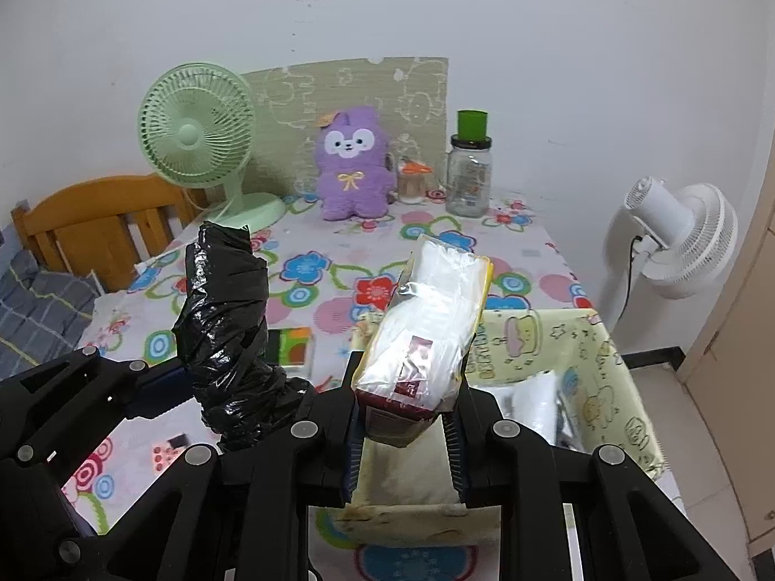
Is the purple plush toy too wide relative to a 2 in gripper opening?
Yep.
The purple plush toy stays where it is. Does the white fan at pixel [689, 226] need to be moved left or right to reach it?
Left.
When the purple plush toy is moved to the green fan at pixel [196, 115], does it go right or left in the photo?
Left.
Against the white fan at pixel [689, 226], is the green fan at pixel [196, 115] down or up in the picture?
Up.
